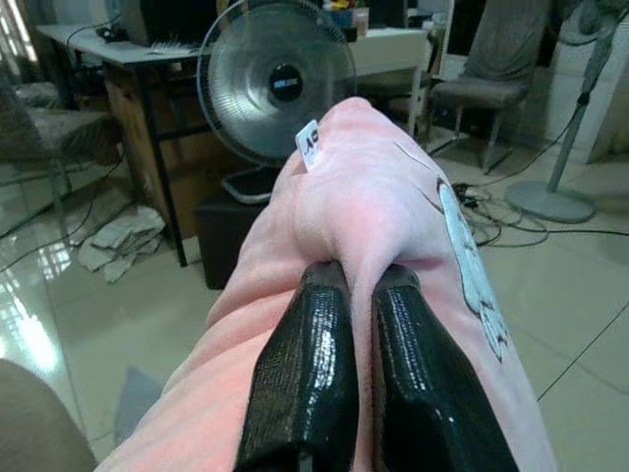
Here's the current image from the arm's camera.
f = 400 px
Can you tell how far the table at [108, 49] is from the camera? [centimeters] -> About 118.1 centimeters
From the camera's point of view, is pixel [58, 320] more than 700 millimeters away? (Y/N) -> Y
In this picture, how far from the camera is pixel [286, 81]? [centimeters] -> About 102.7 centimeters
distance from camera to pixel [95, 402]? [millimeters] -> About 938 millimeters
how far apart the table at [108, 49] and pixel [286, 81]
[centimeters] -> About 58.3 centimeters
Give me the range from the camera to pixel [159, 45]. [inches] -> About 46.3 inches
